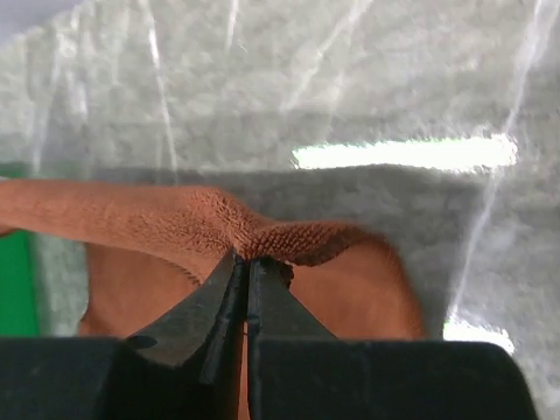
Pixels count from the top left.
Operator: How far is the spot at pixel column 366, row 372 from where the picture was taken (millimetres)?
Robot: approx. 33 millimetres
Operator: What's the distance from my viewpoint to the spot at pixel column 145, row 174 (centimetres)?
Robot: approx. 31.1 centimetres
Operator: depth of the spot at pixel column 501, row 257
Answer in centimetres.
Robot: approx. 17.5 centimetres
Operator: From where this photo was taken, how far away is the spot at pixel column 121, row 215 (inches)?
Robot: approx. 7.9 inches
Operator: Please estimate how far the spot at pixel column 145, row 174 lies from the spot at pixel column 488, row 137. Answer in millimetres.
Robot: approx. 220 millimetres
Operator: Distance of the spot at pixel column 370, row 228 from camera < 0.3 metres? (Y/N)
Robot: Y
